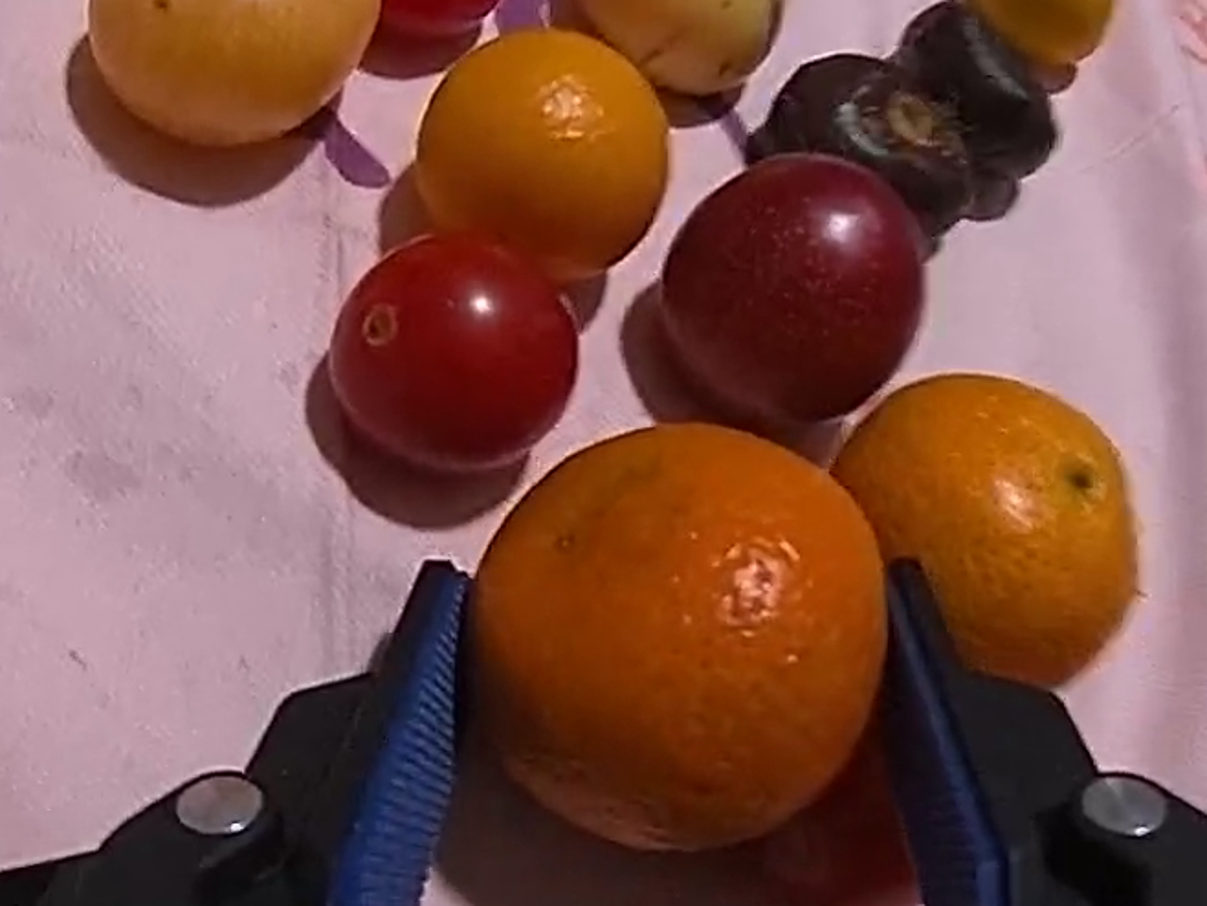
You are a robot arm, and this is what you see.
If columns are counted from the image's right edge, is the orange at x=677, y=609's column number minus the red tomato at x=454, y=360's negative or positive?
=> negative
If a cursor moved straight across the picture from left to right, would it pass the orange at x=677, y=609 before the red tomato at x=454, y=360?
=> no
